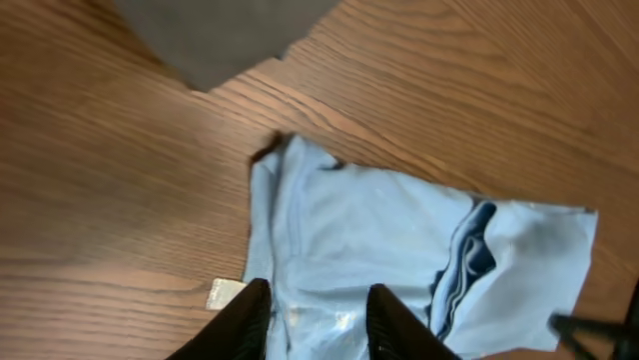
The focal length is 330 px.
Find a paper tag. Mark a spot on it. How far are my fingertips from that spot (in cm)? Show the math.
Where the fingertips would meet: pixel (317, 295), depth ≈ 9.5 cm
Paper tag: pixel (227, 288), depth ≈ 25.8 cm
Forward = object depth − fingertip depth = 25.8 − 9.5 = 16.3 cm
Right of the fingertips ≈ -7.4 cm
Down from the fingertips ≈ 5.2 cm
Distance = √(forward² + right² + down²) = √(16.3² + (-7.4)² + 5.2²) = 18.6 cm
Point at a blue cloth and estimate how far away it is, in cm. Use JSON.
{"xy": [480, 259], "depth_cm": 35.4}
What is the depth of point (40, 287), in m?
0.208
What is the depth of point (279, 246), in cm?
26.5
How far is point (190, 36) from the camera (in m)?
0.158
